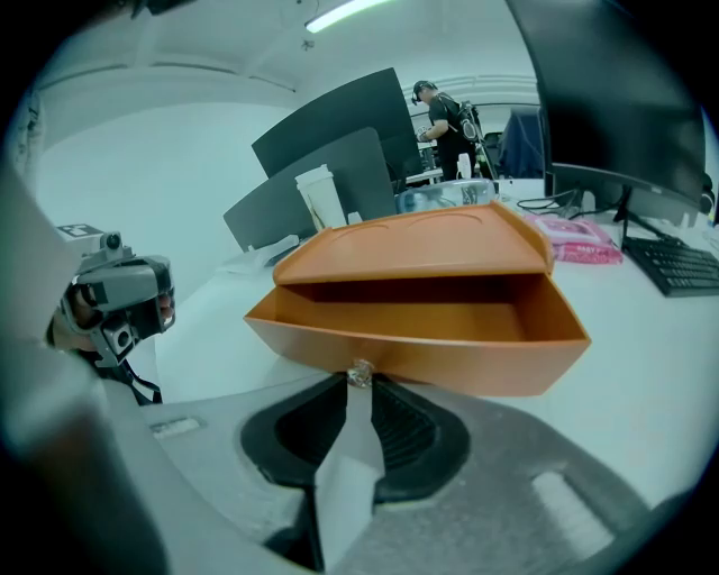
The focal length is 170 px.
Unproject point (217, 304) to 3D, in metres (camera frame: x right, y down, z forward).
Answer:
(-0.420, 0.054, 0.403)

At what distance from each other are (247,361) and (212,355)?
4.27 inches

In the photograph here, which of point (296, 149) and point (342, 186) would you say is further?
point (296, 149)

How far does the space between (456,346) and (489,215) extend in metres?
0.155

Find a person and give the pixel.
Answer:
(439, 113)

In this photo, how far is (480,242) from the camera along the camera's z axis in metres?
0.114

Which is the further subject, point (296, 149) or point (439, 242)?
point (296, 149)

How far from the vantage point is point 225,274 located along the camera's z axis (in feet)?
2.291

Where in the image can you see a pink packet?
(579,238)

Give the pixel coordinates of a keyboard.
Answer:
[674, 266]

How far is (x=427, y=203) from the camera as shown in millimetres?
418

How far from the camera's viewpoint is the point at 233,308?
0.344m

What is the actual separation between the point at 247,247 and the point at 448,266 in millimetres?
939

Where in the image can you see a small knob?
(361,374)

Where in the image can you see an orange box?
(416,253)

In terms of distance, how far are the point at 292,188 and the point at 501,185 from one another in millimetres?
825

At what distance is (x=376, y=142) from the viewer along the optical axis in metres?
0.331

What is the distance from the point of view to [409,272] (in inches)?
4.54

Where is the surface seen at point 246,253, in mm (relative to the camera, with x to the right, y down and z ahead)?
(-547, -157, 706)

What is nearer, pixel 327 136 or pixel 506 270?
pixel 506 270

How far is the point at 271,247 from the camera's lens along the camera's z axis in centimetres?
48.4

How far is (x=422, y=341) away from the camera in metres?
0.092
